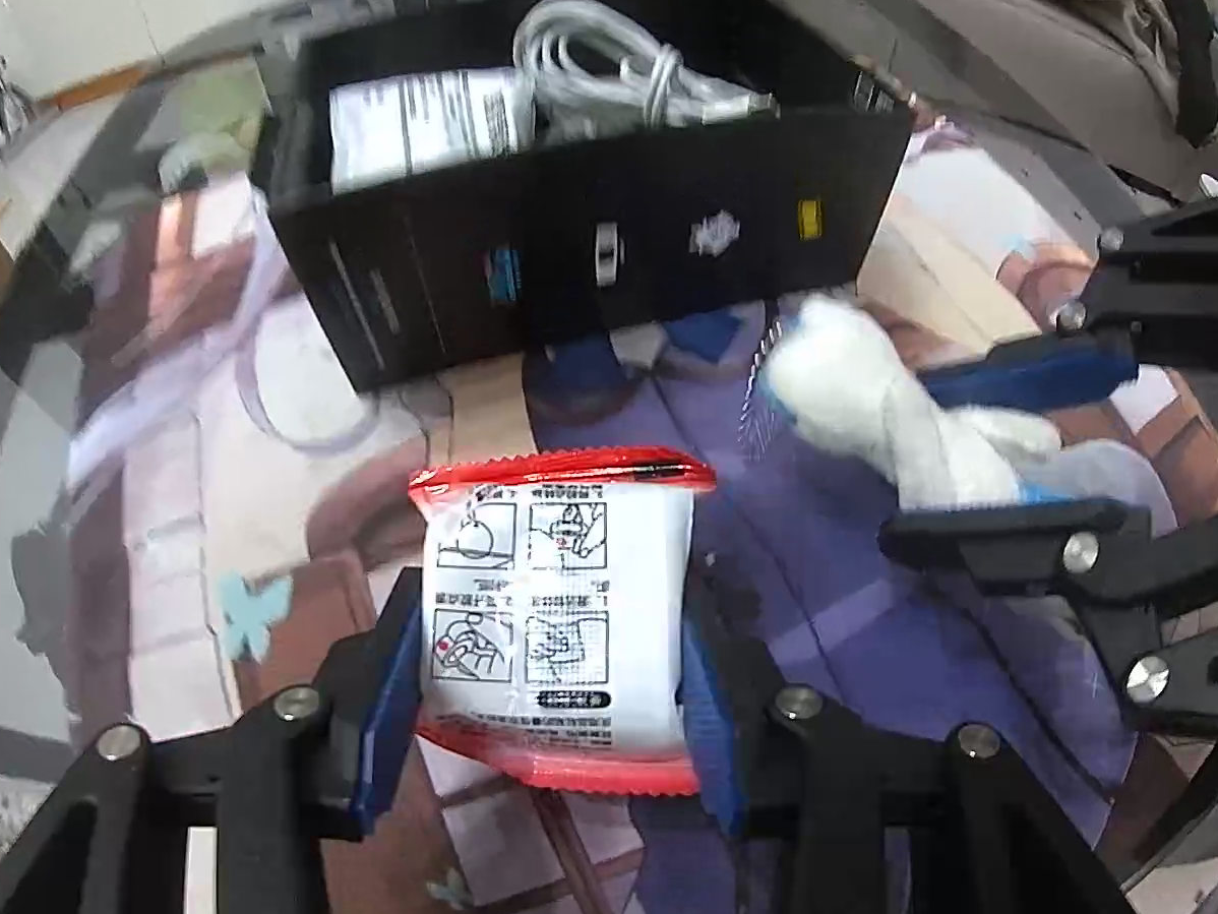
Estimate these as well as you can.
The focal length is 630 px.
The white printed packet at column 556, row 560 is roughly four centimetres across.
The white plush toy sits thirteen centimetres from the camera.
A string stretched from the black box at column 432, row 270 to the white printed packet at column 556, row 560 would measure eight centimetres.
